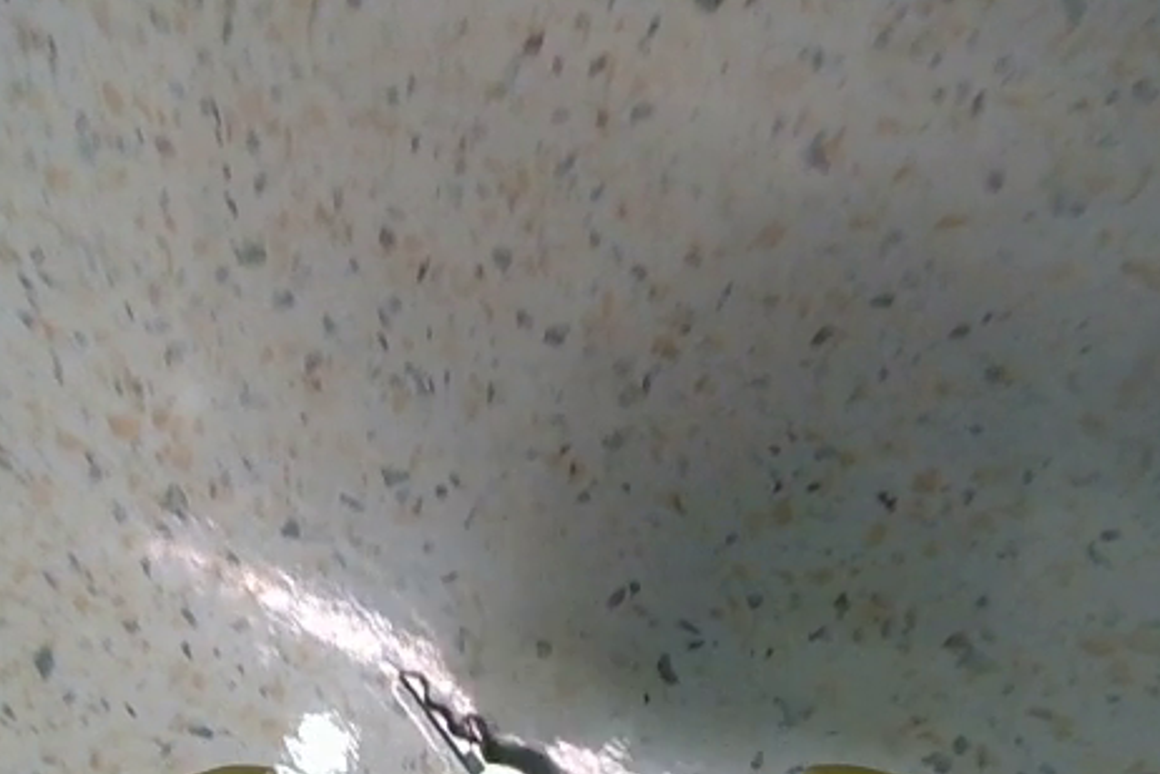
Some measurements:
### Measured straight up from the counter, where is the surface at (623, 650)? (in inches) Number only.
0.0

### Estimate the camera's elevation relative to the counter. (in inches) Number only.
5.1

